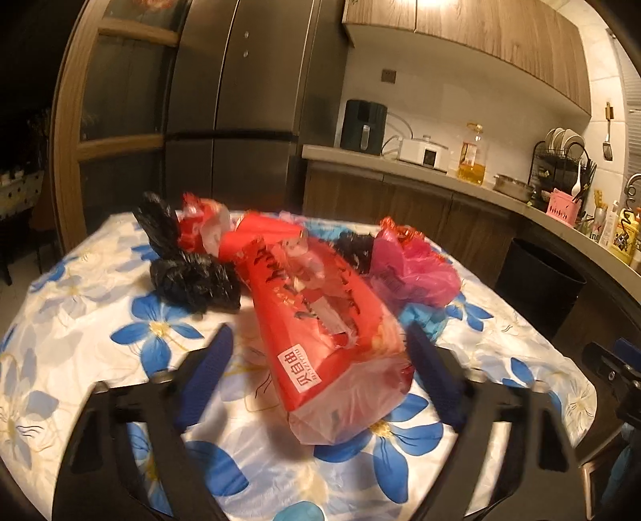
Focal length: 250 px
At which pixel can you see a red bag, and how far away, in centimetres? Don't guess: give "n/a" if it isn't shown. (320, 320), 12 cm
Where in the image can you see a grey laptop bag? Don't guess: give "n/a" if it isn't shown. n/a
